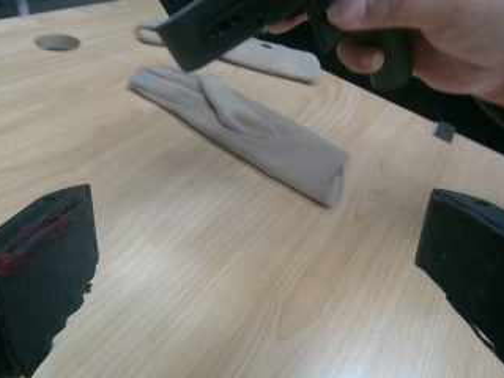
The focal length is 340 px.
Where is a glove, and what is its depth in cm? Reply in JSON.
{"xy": [273, 142], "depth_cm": 32.1}
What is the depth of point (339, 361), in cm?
19.7
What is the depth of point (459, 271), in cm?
7.7
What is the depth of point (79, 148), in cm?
28.2
